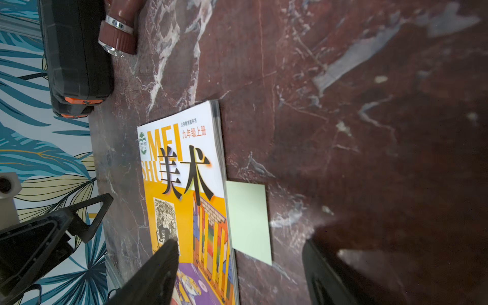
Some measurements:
What lateral offset separates the pale green sticky note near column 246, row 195 from the gripper's fingertips? Give it in meters. Digits only. Use signs: + is left. -> -0.004
Based on the wrist camera, what up or down move of the end effector aligns it with the book? Give it in meters. Digits only. Count up as positive. -> +0.017
Tell me the sideways offset of the book relative to the end effector. Give it in meters. Digits only. Positive means left. -> +0.062
How far must you still advance to be level with the book? Give it in meters. Digits only. -> 0.097
